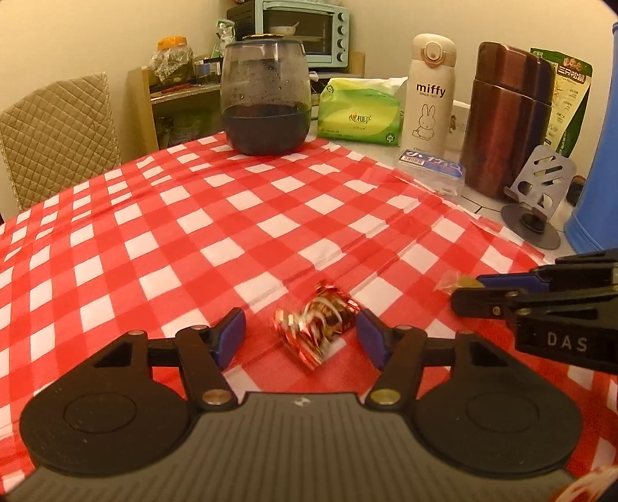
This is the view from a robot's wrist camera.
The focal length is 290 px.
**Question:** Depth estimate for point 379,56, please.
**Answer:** It's about 982 mm away.

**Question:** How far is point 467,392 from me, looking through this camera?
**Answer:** Close to 55 mm.

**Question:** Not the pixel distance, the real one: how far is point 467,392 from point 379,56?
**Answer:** About 1267 mm, straight-line.

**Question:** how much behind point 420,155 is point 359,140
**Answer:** Roughly 117 mm.

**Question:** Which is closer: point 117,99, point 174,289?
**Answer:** The closer one is point 174,289.

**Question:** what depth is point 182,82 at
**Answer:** 844 mm or so.

